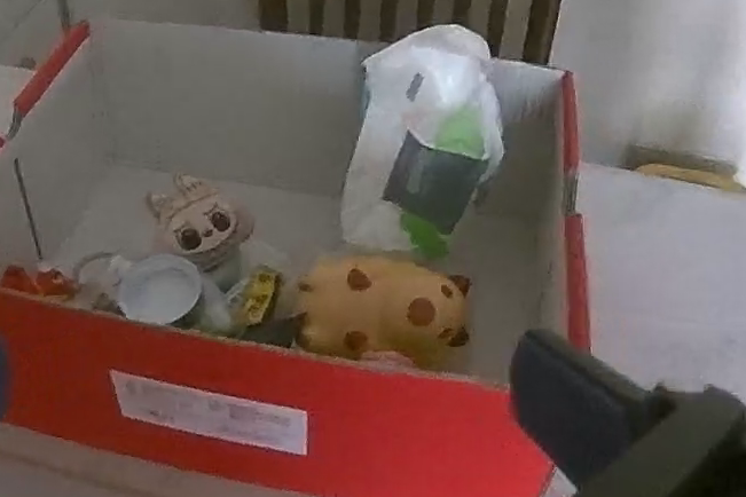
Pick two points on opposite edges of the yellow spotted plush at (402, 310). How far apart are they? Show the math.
Physical size ≈ 8.0 cm
Edge pixels: (285, 296), (468, 319)
Size in pixels = √((468 − 285)² + (319 − 296)²) = 184 px
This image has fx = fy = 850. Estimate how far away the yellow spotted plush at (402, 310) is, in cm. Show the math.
Distance = focal length × physical size ÷ size in pixels = 850 × 8.0 ÷ 184 = 37.0 cm
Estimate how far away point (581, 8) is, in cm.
117.6
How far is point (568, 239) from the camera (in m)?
0.33
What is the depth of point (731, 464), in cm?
7.6
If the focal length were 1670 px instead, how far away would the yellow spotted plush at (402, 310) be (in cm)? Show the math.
Distance = focal length × physical size ÷ size in pixels = 1670 × 8.0 ÷ 184 = 72.6 cm
